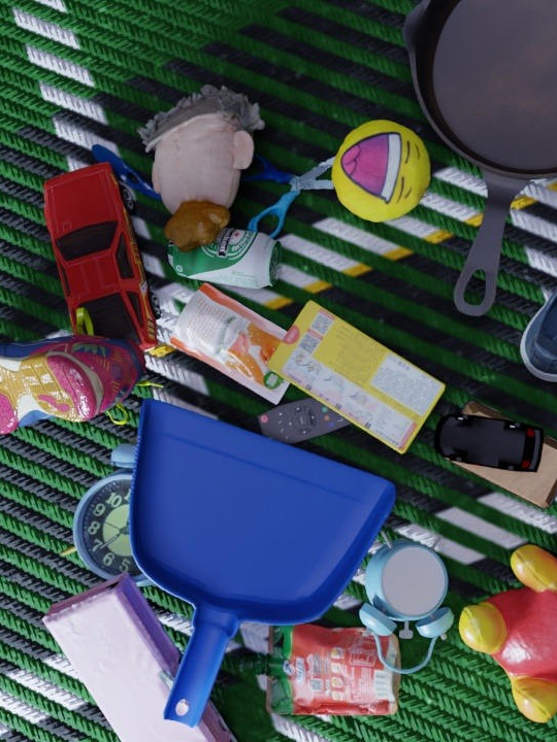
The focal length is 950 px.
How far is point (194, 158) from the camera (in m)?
0.841
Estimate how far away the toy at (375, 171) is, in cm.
88.6
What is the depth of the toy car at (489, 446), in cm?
80.5
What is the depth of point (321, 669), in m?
0.861
